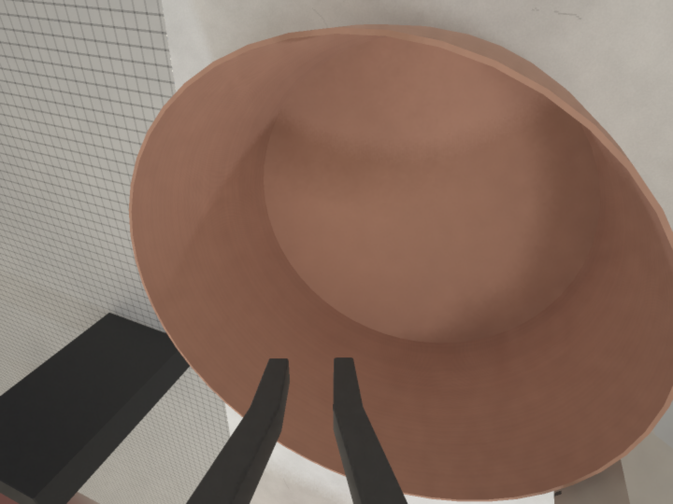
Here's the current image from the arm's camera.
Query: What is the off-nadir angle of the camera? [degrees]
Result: ~38 deg
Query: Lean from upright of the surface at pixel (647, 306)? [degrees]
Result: ~3 deg
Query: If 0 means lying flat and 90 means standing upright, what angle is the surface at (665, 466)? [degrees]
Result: ~90 deg
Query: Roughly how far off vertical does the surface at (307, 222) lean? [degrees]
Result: ~90 deg
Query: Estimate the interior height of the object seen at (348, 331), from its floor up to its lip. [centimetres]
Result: ~11.0 centimeters
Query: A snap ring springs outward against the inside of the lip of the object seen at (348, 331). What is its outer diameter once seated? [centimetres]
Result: ~22.1 centimeters
